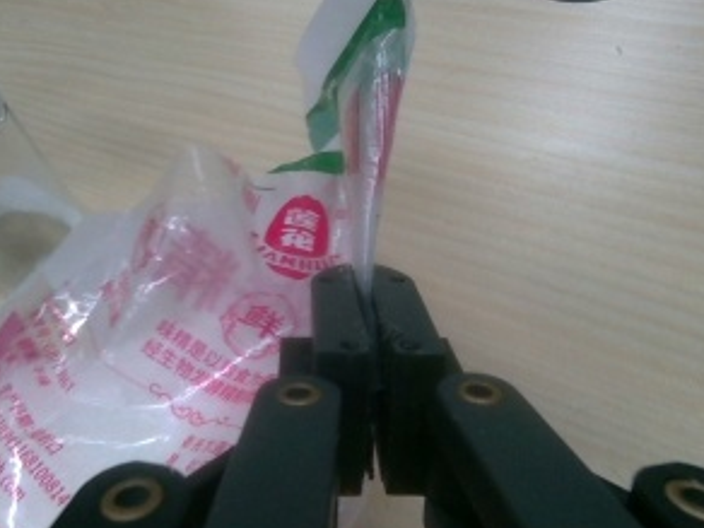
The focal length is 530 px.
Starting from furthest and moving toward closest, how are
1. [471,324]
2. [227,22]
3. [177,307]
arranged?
[227,22] → [471,324] → [177,307]

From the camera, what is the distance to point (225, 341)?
0.112 m

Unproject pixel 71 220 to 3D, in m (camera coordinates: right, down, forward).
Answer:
(-0.113, -0.018, 0.202)

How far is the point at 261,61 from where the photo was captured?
11.50 inches

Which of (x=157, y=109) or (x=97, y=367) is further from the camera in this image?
(x=157, y=109)

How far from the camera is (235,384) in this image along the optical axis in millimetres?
108

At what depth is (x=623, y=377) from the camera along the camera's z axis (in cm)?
15.7

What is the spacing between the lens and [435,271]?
0.187 metres

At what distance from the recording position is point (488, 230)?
0.645ft

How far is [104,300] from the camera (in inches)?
4.52

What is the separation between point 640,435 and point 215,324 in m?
0.117

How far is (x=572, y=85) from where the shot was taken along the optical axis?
0.243m

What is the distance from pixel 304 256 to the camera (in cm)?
12.4

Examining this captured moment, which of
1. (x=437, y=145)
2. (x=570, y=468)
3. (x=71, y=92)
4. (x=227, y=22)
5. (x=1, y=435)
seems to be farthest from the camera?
(x=227, y=22)

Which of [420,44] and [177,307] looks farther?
[420,44]

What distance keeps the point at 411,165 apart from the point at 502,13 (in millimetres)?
128

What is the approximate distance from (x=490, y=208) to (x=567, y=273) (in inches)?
1.51

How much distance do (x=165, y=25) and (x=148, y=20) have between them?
0.019m

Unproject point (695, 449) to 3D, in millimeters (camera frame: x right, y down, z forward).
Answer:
(89, 48, 142)

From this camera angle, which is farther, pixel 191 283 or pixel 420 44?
pixel 420 44

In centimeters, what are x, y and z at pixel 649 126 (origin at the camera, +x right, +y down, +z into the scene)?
(11.9, -5.5, 22.1)

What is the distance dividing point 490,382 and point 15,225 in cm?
17.9

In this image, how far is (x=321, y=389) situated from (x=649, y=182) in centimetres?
18.0
